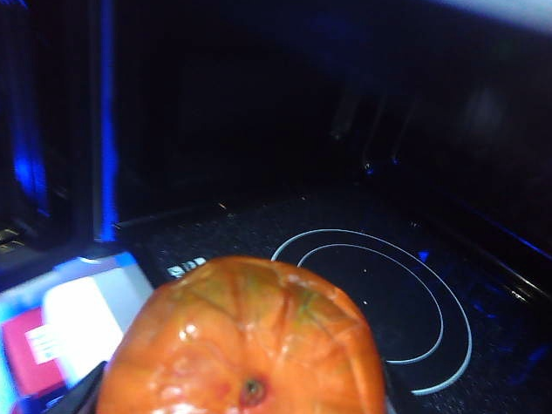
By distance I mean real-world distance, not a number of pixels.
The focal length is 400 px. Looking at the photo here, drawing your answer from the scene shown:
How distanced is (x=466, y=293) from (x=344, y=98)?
0.22 m

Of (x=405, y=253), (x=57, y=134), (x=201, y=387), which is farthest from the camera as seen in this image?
(x=405, y=253)

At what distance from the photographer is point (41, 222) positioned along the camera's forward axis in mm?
291

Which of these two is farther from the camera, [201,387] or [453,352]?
[453,352]

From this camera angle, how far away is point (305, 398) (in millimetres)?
78

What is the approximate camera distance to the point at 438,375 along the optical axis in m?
0.25

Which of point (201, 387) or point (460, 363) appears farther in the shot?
point (460, 363)

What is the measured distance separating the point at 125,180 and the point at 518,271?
1.137ft

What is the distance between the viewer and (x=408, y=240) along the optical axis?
372 mm

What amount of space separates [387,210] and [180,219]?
0.21 metres

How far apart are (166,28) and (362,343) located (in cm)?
23.8

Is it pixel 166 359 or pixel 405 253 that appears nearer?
pixel 166 359

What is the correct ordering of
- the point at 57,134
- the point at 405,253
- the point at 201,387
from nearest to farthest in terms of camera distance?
the point at 201,387 < the point at 57,134 < the point at 405,253

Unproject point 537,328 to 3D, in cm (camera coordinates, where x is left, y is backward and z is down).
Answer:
(-20.5, -30.9, 9.5)

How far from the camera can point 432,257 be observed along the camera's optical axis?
1.173 ft

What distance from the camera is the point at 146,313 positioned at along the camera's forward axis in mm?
89

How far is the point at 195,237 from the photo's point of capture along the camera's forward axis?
1.042 ft

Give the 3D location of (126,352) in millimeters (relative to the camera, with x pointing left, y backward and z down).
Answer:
(31, -82, 30)

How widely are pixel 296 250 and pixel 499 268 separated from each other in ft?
0.63

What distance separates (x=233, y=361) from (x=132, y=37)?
225mm

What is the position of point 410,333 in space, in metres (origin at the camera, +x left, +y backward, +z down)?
(-0.094, -0.278, 0.089)

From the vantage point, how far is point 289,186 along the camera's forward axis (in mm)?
402

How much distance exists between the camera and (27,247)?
282 mm
